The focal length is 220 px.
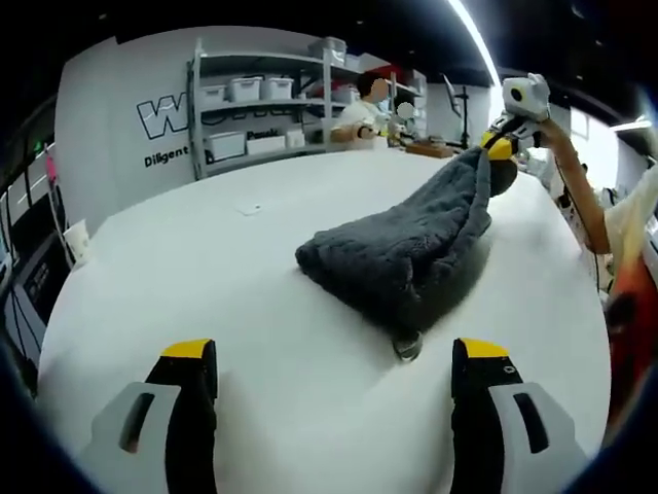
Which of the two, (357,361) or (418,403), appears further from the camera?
(357,361)

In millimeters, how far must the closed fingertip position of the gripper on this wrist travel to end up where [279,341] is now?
48

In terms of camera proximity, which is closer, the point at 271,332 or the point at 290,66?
the point at 271,332

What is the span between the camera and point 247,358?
0.133 metres

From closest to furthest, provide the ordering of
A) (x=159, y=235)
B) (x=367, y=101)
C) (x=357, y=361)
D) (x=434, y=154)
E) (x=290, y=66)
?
(x=357, y=361), (x=159, y=235), (x=434, y=154), (x=367, y=101), (x=290, y=66)

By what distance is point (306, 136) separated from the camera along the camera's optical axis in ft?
8.679

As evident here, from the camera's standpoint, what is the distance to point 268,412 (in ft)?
0.325

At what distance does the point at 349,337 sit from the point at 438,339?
0.227 feet

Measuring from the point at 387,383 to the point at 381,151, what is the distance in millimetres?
1331

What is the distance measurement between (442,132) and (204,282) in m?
5.742

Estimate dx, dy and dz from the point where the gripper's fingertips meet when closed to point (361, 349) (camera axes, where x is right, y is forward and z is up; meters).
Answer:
(0.022, 0.017, -0.021)

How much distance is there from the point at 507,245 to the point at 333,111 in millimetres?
3009

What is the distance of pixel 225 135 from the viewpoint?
1.751m

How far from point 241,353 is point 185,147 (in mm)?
2500

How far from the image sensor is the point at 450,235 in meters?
0.164

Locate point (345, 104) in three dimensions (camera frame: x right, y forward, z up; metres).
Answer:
(0.159, 2.336, 1.806)

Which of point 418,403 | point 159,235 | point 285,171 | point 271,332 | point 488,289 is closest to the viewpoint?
point 418,403

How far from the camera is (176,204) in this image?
48.0cm

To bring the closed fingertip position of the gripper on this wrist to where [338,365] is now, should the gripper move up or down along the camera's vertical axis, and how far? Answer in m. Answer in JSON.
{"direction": "down", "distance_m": 0.028}

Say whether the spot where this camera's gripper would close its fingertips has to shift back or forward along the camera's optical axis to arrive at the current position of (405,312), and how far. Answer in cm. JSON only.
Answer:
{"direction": "forward", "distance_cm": 2.7}

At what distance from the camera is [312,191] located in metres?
0.468

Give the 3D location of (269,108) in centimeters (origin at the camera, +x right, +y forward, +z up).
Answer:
(-79.1, 224.4, 172.9)

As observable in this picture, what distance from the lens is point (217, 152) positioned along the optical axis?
1772mm

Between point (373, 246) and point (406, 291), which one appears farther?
point (373, 246)

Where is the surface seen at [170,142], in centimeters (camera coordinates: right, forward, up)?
(-170.8, 161.1, 109.8)

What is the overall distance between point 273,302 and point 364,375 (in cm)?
10.1

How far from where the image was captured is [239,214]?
0.371 m
